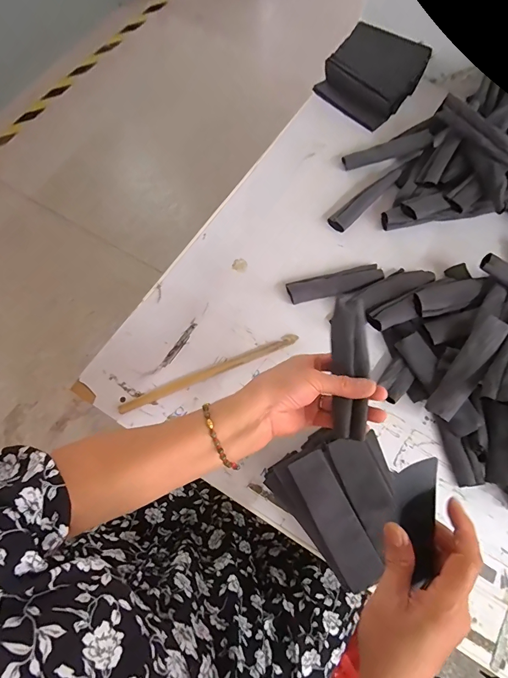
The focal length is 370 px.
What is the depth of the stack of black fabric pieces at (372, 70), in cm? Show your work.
Opposite edges: (398, 35), (345, 115)
Physical size ≈ 18.2 cm
Size in the image = sqrt((398 - 345)^2 + (115 - 35)^2) = 96 px
Distance = focal length * physical size / size in the image = 370 * 18.2 / 96 = 70.1 cm
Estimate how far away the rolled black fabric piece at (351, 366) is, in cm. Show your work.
Opposite edges: (349, 298), (349, 438)
Physical size ≈ 14.3 cm
Size in the image = 438 - 298 = 140 px
Distance = focal length * physical size / size in the image = 370 * 14.3 / 140 = 37.8 cm
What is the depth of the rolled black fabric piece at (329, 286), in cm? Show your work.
Opposite edges: (288, 296), (383, 273)
Physical size ≈ 15.0 cm
Size in the image = sqrt((383 - 288)^2 + (296 - 273)^2) = 98 px
Distance = focal length * physical size / size in the image = 370 * 15.0 / 98 = 56.6 cm
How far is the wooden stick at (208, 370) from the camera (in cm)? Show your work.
Opposite edges: (117, 410), (297, 335)
Physical size ≈ 27.7 cm
Size in the image = sqrt((297 - 117)^2 + (410 - 335)^2) = 195 px
Distance = focal length * physical size / size in the image = 370 * 27.7 / 195 = 52.6 cm
